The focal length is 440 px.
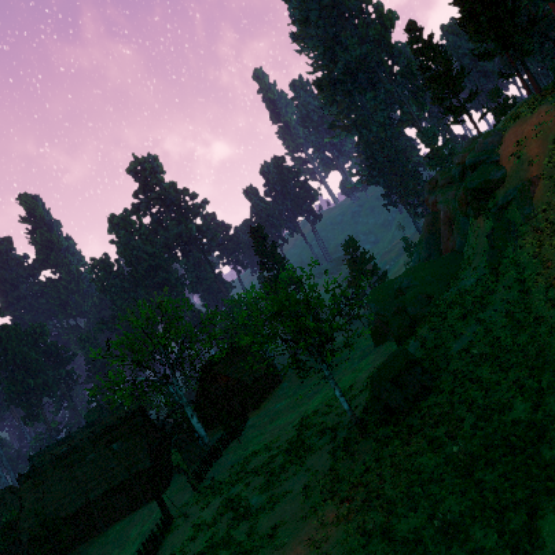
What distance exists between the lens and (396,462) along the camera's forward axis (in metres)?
20.4

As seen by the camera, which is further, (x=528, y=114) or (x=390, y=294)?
(x=390, y=294)

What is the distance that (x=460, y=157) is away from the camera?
36.5 meters

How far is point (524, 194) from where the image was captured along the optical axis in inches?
989

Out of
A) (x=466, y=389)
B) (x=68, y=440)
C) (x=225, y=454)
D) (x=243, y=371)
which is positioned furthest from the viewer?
(x=68, y=440)

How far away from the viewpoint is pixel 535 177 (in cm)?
2457

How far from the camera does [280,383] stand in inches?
2472

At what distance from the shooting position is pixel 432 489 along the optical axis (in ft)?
54.8

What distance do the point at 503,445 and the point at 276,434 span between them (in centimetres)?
2534

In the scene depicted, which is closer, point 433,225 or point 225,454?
point 225,454

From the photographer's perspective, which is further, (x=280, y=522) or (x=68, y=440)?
(x=68, y=440)

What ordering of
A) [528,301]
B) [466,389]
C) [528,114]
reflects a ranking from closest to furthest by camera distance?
[466,389] → [528,301] → [528,114]

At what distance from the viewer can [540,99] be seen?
27318 millimetres

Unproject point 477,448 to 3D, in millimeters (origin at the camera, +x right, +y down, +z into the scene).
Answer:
(7708, 6483, 16395)

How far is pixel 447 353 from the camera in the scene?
81.4 ft

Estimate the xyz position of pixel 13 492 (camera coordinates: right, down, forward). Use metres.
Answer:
(-31.50, 25.86, 59.93)

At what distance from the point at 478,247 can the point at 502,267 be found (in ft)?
16.1

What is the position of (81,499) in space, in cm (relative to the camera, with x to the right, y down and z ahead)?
(-1747, 2014, 4441)

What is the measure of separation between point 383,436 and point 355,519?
4.92m

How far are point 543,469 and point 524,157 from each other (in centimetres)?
2001

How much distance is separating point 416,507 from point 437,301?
19.6 meters

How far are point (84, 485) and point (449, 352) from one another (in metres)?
37.6

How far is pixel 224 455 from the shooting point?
139 feet
